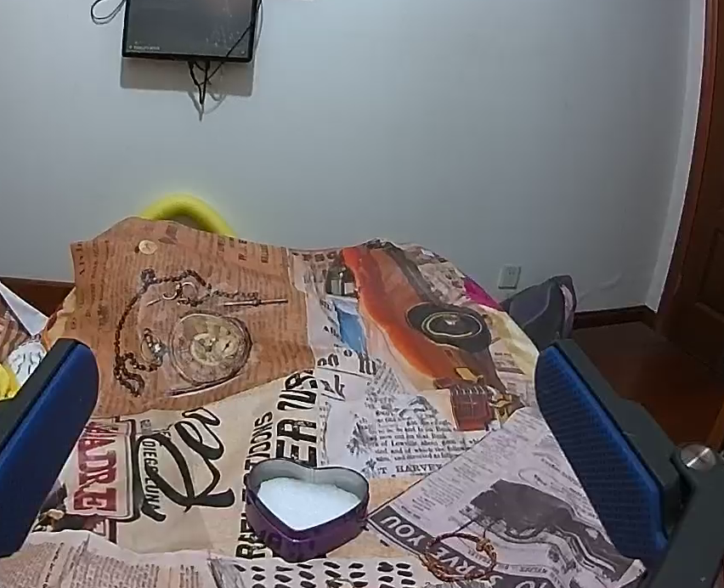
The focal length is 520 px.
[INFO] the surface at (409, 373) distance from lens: 81 cm
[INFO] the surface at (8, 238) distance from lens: 145 cm
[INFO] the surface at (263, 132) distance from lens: 155 cm
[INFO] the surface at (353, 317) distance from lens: 91 cm
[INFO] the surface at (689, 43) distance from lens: 182 cm
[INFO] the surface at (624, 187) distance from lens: 200 cm
